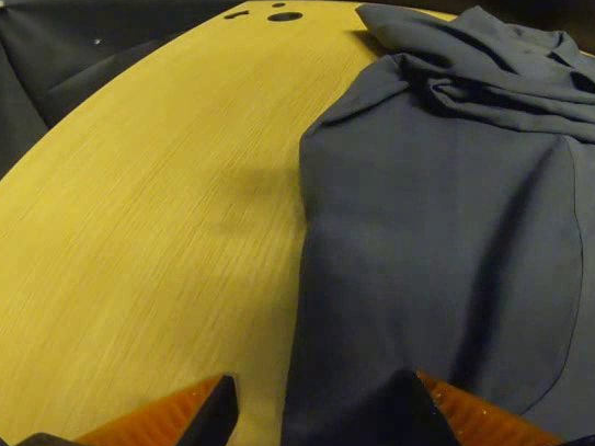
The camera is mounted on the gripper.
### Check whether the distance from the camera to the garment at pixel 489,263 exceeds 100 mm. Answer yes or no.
yes

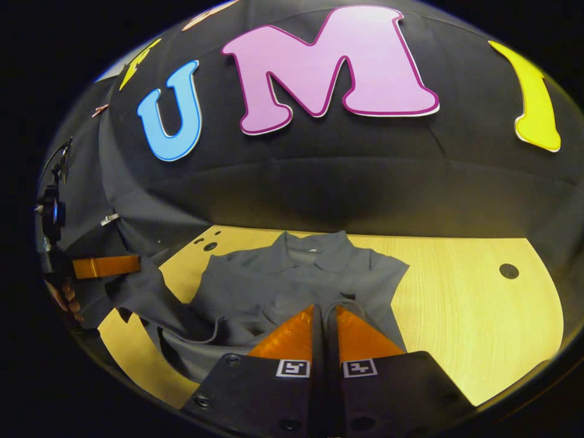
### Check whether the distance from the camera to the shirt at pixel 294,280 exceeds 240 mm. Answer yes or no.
yes

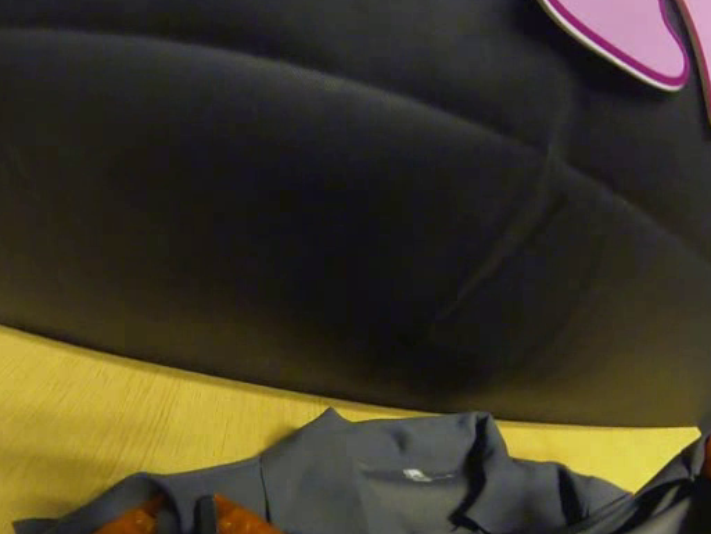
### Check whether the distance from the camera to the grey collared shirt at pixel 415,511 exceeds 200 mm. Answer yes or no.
yes

